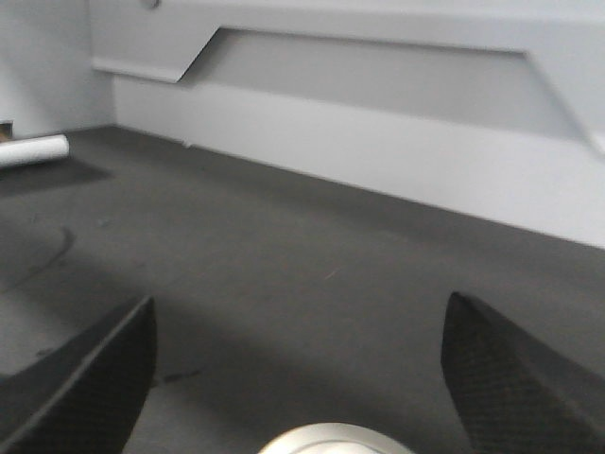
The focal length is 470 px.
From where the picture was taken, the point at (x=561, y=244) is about 625 mm away.
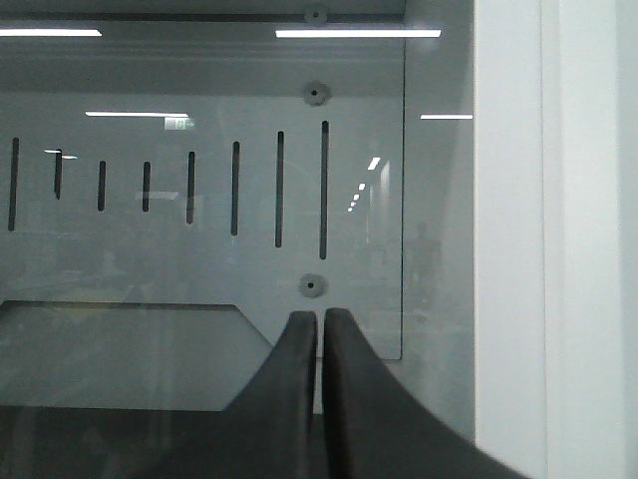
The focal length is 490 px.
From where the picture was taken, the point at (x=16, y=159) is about 1067 mm away.
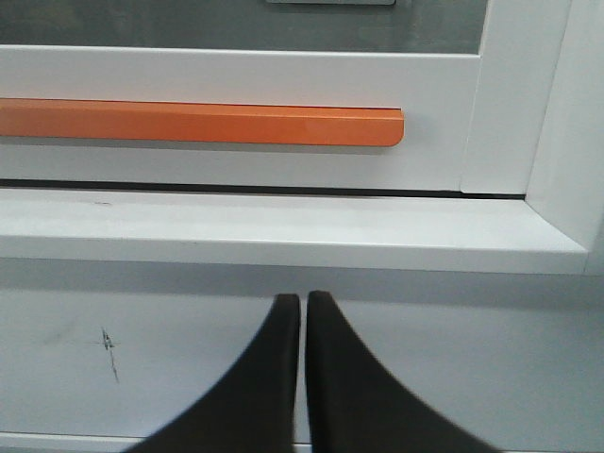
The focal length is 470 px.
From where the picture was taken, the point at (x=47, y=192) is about 364 mm away.
